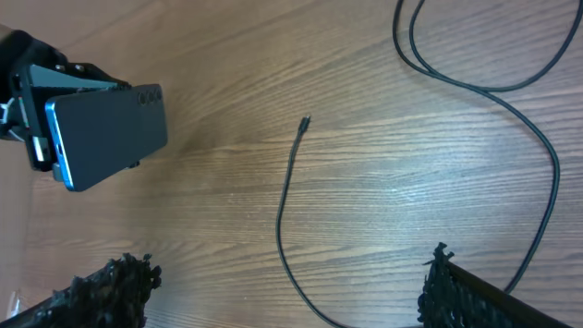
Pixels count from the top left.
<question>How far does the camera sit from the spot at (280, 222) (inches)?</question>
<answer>It's roughly 17.7 inches from the lens.</answer>
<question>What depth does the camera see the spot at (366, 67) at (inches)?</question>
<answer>Its depth is about 16.6 inches.</answer>
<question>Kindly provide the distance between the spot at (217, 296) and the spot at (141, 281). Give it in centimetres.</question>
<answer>I'd say 43.8 centimetres.</answer>
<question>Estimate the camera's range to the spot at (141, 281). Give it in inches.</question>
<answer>Close to 3.6 inches.</answer>
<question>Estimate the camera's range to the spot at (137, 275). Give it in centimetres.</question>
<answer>It's roughly 8.8 centimetres from the lens.</answer>
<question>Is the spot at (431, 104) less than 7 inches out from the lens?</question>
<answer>Nope.</answer>
